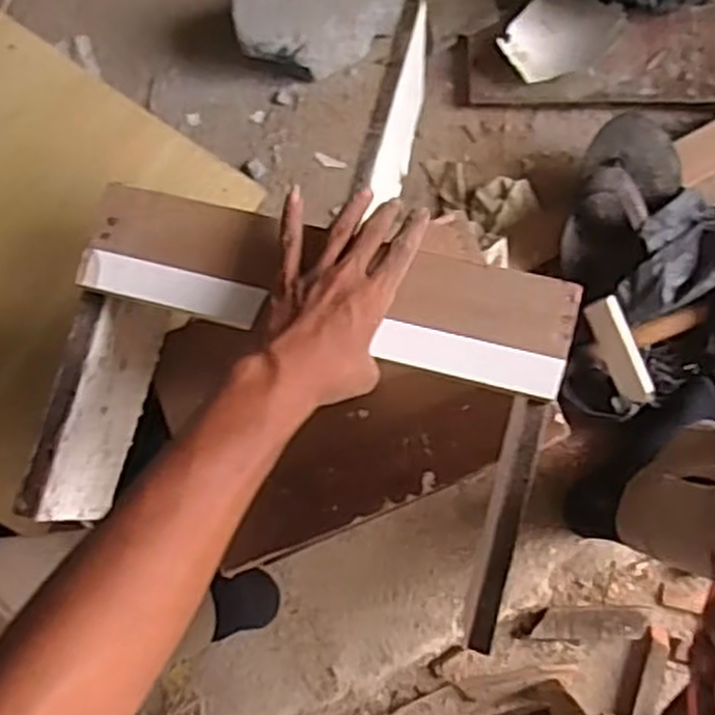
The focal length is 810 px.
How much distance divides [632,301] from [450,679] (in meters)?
0.45

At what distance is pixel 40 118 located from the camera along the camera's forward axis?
0.90 m

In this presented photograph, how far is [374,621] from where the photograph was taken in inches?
34.88

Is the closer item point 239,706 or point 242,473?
point 242,473

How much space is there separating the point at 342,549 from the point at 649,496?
339 mm

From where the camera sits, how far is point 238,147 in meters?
1.00

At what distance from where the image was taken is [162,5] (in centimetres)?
105.2

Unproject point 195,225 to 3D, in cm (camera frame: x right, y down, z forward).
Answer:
(-11.7, -9.5, 58.1)

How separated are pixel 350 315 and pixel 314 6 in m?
0.59

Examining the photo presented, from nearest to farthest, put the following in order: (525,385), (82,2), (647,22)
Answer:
(525,385), (647,22), (82,2)

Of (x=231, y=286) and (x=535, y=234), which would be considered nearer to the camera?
(x=231, y=286)

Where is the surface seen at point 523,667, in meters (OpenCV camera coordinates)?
(0.183, 0.343, 0.896)

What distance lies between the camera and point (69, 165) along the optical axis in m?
0.91

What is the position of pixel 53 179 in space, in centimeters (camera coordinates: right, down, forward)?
(-34.4, -20.1, 90.8)

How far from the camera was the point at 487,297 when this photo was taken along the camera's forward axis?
0.56 meters

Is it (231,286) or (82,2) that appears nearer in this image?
(231,286)

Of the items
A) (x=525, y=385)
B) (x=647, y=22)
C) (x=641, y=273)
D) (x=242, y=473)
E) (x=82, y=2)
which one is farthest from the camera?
(x=82, y=2)

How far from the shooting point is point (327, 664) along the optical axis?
34.74 inches

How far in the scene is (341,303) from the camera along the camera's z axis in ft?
1.68

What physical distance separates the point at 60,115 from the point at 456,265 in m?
0.57

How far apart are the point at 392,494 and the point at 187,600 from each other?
1.061ft

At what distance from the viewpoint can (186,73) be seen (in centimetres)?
103.3

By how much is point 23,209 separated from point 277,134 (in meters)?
0.32
